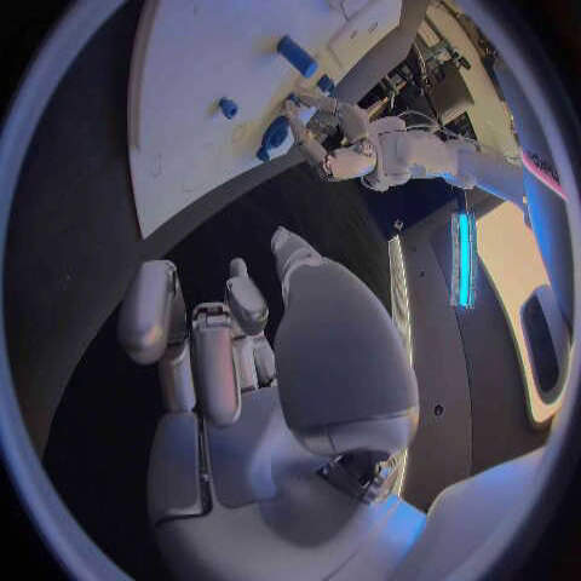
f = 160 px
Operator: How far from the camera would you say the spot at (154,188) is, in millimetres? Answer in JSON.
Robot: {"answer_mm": 119}
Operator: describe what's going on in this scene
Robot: a big grey robot hand fills the foreground, seen through a round fisheye view. behind it, a pale humanoid robot is reaching over a white table with some blue objects on it. the room is dark, with a glowing blue light strip off to the right.
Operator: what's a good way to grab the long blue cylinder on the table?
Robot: grip it gently around its sides
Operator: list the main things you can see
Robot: a grey robot hand, a humanoid robot, a white table, a few blue objects and a glowing blue light strip.
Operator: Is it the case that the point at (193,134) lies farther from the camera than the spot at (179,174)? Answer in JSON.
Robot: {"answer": false}
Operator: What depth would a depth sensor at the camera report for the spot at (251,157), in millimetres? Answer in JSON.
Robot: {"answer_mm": 259}
